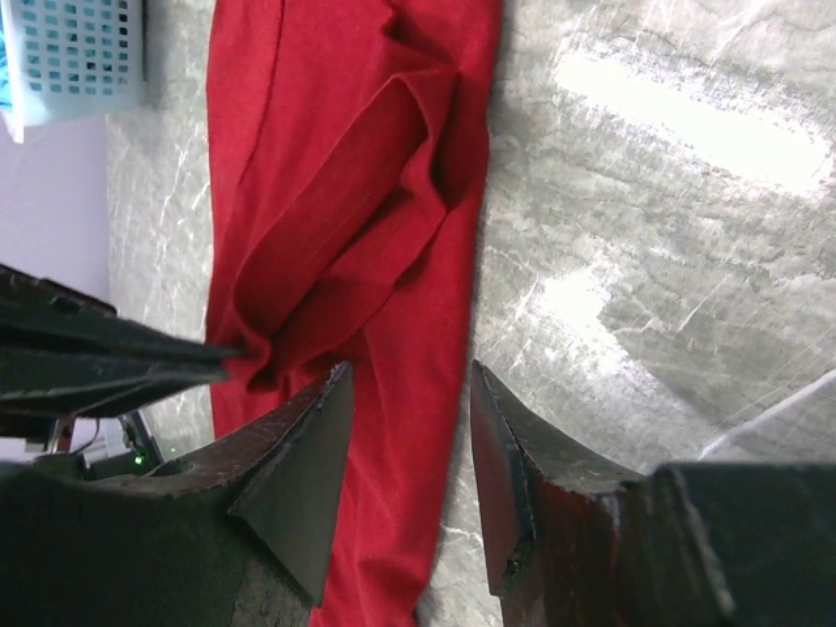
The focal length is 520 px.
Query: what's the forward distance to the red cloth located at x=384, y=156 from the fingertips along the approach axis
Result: roughly 9.0 cm
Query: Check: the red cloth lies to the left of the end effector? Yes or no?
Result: yes
